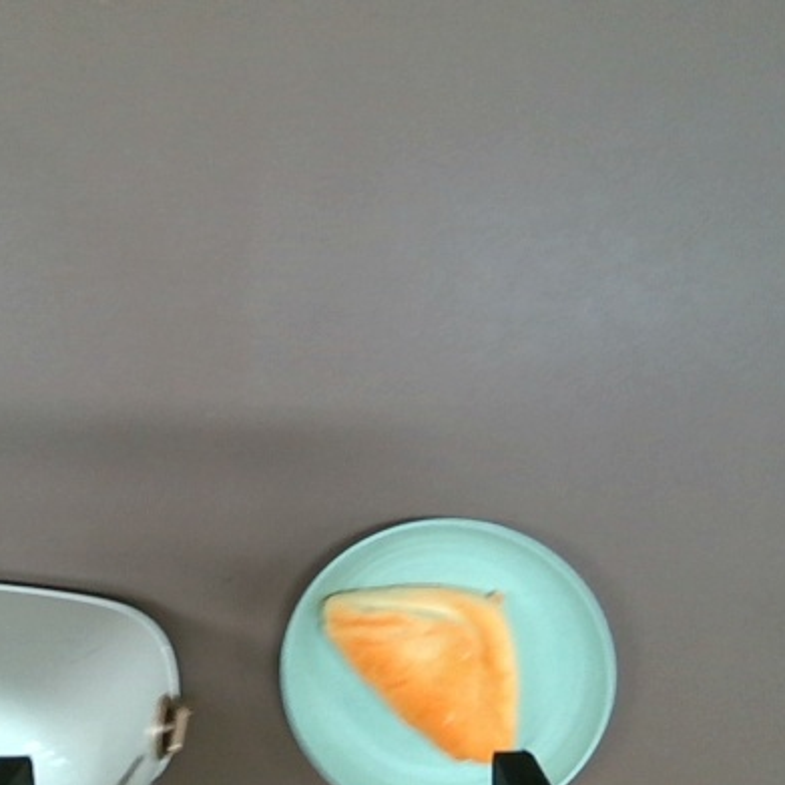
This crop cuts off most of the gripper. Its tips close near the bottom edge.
How much does the wrist need to advance for the fingertips to be even with the green plate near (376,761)? Roughly is fine.
Roughly 33 centimeters.

How much does the wrist need to advance for the fingertips to be even with the toasted triangle near (434,651)? Roughly is fine.
Roughly 28 centimeters.

How much lateral travel brings the tool tip in line with the green plate? Roughly is fine.
Right by 4 centimeters.

How should I move, left or right, to get my gripper in line with the toasted triangle near (434,651)?
Right.

